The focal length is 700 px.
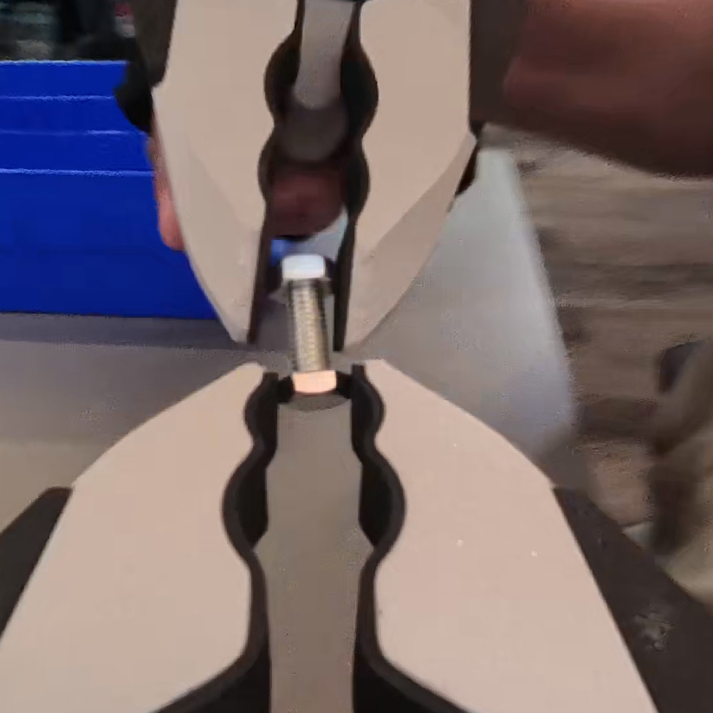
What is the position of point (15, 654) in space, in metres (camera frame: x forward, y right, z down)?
(0.067, -0.035, 0.031)

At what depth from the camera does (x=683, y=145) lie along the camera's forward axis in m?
0.384

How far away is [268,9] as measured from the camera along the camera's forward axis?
16.1 cm

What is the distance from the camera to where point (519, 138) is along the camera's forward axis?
9.111 ft

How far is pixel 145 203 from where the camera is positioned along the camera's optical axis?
39.4 cm

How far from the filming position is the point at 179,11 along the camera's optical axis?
6.18 inches

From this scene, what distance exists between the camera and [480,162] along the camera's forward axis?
654mm

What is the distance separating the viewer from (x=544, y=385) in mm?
398

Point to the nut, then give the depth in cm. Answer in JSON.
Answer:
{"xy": [312, 387], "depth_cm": 13.2}

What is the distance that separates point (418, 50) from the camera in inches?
6.48
